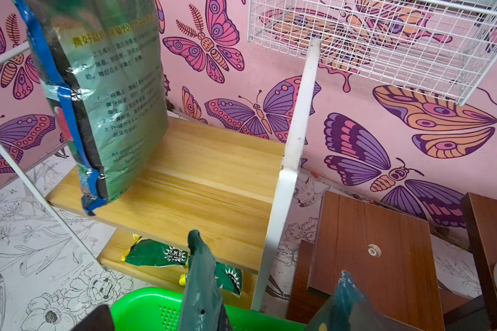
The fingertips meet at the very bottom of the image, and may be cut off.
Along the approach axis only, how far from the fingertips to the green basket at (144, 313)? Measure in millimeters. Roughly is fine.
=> roughly 186 mm
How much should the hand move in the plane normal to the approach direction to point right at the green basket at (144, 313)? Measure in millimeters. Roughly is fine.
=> left: 131 mm, down: 248 mm
